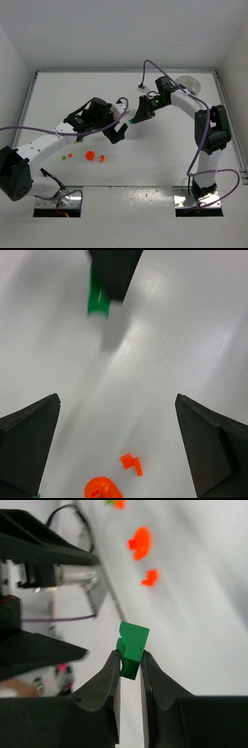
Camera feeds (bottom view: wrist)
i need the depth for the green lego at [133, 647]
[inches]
about 5.2 in
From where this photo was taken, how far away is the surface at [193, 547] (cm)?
about 27.4 cm
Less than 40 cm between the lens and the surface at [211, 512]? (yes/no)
yes
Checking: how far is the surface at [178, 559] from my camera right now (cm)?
about 29.9 cm
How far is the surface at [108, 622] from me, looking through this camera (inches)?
about 20.8 in
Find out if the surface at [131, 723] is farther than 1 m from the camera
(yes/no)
no
